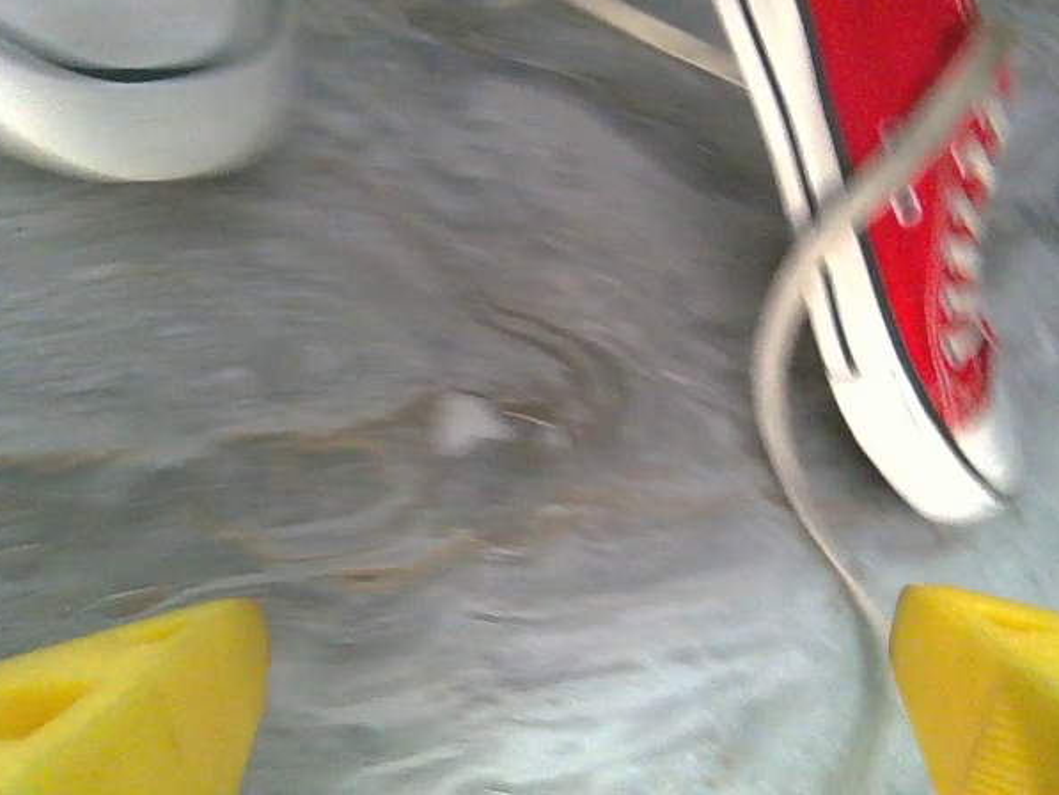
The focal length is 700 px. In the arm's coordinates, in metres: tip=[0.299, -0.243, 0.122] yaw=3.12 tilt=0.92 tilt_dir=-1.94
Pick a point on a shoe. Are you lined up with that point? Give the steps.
Shoe: at (139, 57)
Going straight down, the gripper lands at: (408, 646)
Gap right in the image ≈ -0.084 m
Gap up in the image ≈ 0.121 m
Image right, in the arm's axes = (cos(yaw), sin(yaw)) = (cos(3.12), sin(3.12)) = (-1.000, 0.022)
Image up, in the arm's axes = (-sin(yaw), cos(yaw)) = (-0.022, -1.000)
Move = gap right × image right + gap up × image up = -0.084 × (-1.000, 0.022) + 0.121 × (-0.022, -1.000) = (0.081, -0.123) m
New position = tip + move = (0.299, -0.243) + (0.081, -0.123) = (0.380, -0.366) m
Length of the move = √(0.081² + (-0.123)²) = 0.147 m
Lined up (within 0.02 m)? 0.147 ≥ 0.02, so no
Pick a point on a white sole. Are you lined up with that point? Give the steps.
White sole: at (916, 453)
Going straight down, the gripper lands at: (408, 646)
Gap right in the image ≈ 0.161 m
Gap up in the image ≈ 0.062 m
Image right, in the arm's axes = (cos(yaw), sin(yaw)) = (cos(3.12), sin(3.12)) = (-1.000, 0.022)
Image up, in the arm's axes = (-sin(yaw), cos(yaw)) = (-0.022, -1.000)
Move = gap right × image right + gap up × image up = 0.161 × (-1.000, 0.022) + 0.062 × (-0.022, -1.000) = (-0.162, -0.058) m
New position = tip + move = (0.299, -0.243) + (-0.162, -0.058) = (0.137, -0.301) m
Length of the move = √((-0.162)² + (-0.058)²) = 0.172 m
Lined up (within 0.02 m)? 0.172 ≥ 0.02, so no
